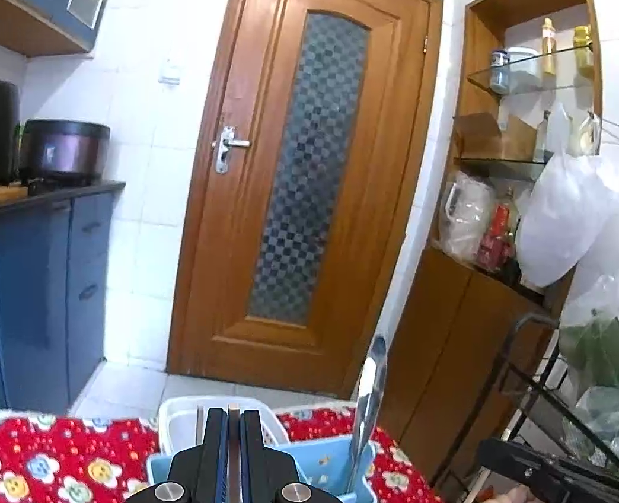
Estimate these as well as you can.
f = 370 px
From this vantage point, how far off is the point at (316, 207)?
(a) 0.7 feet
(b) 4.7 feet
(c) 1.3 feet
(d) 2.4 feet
(b)
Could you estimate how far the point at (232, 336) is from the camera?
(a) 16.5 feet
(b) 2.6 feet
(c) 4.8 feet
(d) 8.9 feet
(c)
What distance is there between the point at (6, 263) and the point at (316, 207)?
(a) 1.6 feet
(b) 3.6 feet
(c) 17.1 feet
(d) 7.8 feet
(b)
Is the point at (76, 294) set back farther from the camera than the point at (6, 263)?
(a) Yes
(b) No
(a)
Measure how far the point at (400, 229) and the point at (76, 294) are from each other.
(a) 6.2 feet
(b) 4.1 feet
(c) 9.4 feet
(b)
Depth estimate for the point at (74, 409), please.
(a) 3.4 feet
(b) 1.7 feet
(a)
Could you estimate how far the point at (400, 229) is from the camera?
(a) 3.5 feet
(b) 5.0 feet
(b)
